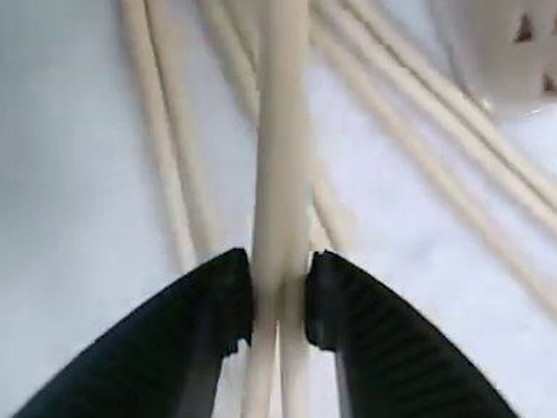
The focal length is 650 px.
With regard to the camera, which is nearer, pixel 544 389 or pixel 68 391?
pixel 68 391

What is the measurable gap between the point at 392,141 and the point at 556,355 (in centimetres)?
9.1

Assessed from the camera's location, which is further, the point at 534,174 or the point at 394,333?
the point at 534,174

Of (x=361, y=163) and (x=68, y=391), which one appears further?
(x=361, y=163)

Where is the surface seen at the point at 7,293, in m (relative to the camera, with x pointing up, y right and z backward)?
(-0.023, -0.073, -0.180)

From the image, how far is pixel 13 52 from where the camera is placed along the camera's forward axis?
0.565 ft

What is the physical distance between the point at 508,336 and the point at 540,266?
0.025 metres

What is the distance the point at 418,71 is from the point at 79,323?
123 mm

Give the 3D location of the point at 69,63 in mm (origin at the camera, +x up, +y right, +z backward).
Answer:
(39, -56, -175)

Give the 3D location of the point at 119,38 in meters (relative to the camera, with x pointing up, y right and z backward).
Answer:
(0.047, -0.044, -0.178)

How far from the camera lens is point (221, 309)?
118 mm

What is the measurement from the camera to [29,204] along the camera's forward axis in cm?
17.8

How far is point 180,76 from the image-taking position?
0.594ft

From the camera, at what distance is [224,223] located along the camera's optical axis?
0.189 m

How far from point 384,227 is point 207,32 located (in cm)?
7.8

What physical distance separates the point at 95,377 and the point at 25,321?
93mm

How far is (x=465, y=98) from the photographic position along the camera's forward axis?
19.9 centimetres

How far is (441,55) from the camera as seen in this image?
0.197 metres

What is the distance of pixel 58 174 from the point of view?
17.8 cm

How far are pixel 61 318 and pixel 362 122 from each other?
103 millimetres

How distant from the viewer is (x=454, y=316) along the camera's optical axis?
0.676ft
